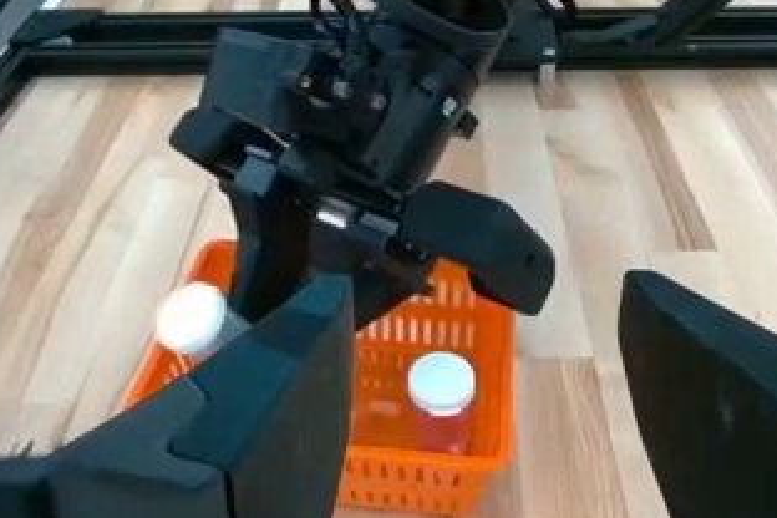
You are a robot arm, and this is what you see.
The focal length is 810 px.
Suppose the robot picks up the bottle located at (197, 322), then the white cap located at (442, 382). Which way does its hand move between the picks, left or right?

Right.

From the camera, which is not to the right of the other, the bottle located at (197, 322) or the white cap located at (442, 382)?

The bottle.

